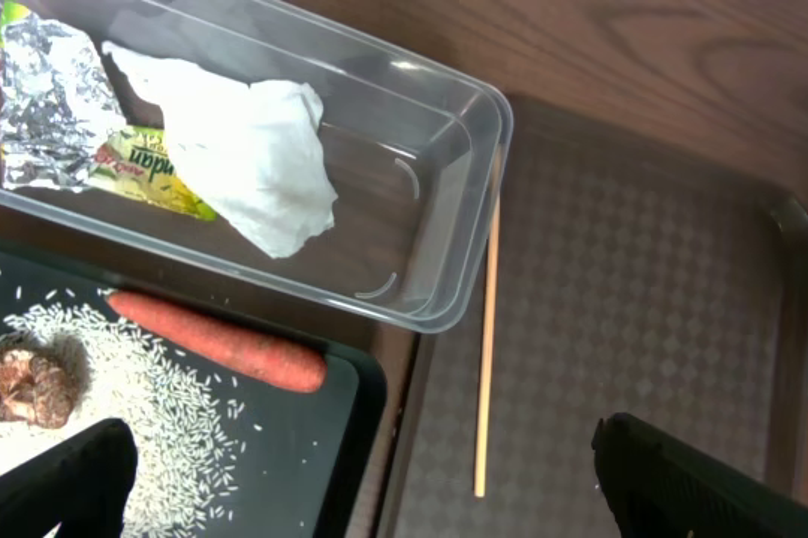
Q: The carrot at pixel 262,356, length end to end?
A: 5.3 in
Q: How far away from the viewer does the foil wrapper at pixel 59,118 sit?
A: 11.1 in
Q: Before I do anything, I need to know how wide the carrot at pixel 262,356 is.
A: 0.9 in
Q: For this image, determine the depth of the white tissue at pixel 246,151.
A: 11.4 in
